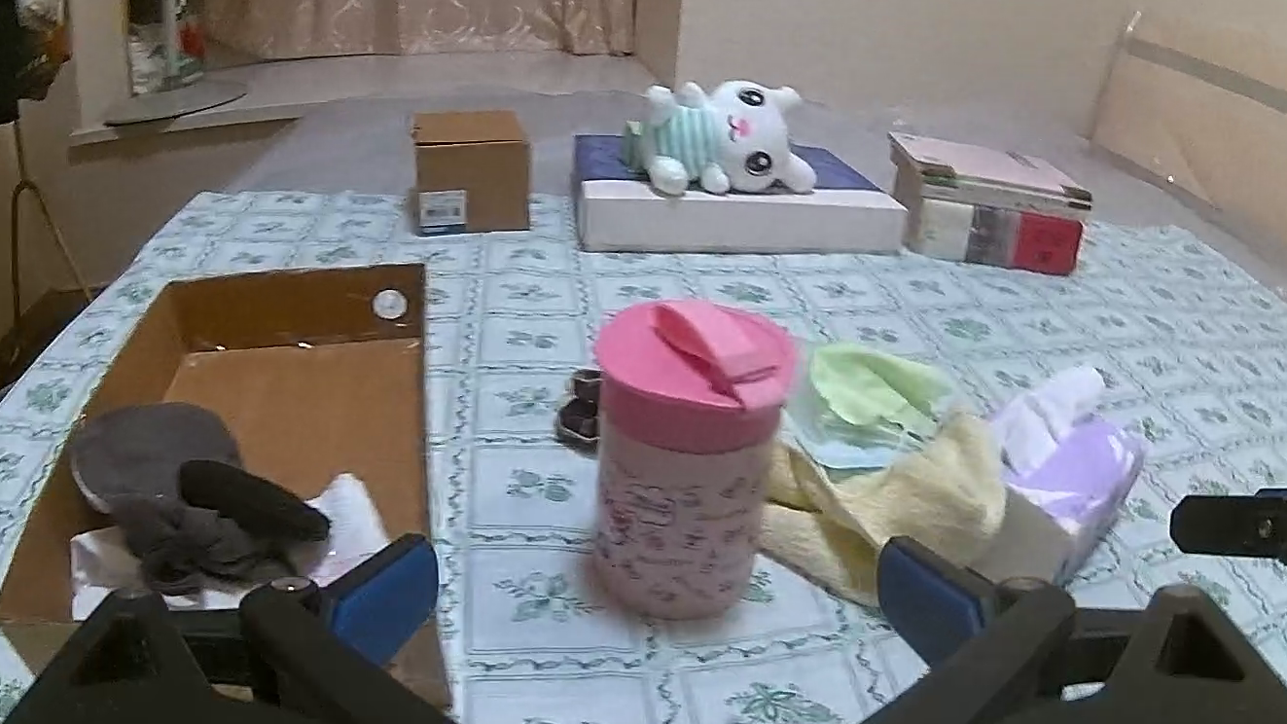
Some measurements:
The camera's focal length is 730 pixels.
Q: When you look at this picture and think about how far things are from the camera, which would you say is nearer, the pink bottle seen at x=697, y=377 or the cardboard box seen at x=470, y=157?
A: The closer one is the pink bottle.
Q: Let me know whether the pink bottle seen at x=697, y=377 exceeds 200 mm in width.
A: Nope
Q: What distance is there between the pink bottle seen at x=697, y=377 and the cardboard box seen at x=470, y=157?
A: It's about 51.4 cm.
